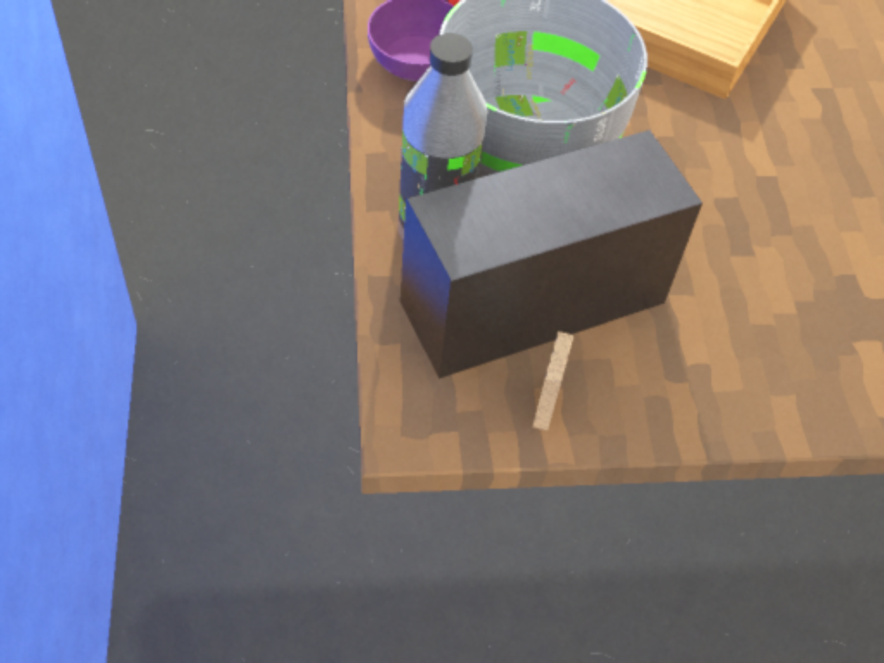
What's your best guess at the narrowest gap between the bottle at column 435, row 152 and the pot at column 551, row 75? 0.9 cm
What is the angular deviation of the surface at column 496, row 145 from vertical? 4 degrees
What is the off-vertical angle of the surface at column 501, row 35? 8 degrees
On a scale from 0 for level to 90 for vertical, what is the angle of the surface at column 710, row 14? 0 degrees
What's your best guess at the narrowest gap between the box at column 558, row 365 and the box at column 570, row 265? 3.2 cm
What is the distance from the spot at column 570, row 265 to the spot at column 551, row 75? 28.6 cm
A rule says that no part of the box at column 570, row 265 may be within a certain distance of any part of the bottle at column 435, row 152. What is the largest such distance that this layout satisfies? 3.1 cm
